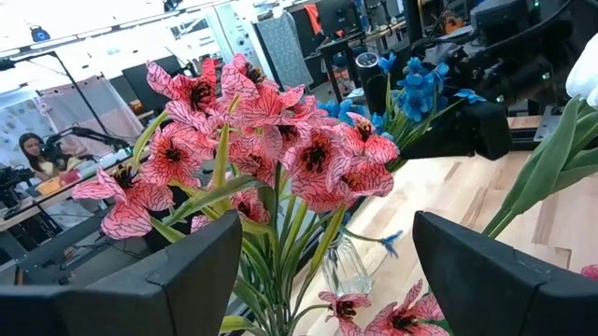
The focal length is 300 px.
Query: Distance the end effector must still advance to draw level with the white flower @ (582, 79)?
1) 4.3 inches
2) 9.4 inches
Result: 1)
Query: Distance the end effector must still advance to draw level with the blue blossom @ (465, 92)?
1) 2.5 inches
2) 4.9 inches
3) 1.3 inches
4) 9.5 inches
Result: 4)
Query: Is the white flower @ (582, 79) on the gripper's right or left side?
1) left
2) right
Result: 2)
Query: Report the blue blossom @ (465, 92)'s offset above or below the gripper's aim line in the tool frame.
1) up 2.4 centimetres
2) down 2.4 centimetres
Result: 1)
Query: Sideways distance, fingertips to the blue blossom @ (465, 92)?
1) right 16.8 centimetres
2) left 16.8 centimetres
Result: 1)
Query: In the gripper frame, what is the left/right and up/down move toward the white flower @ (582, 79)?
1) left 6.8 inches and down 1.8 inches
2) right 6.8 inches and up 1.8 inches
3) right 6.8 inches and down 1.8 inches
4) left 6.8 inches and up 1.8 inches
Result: 2)
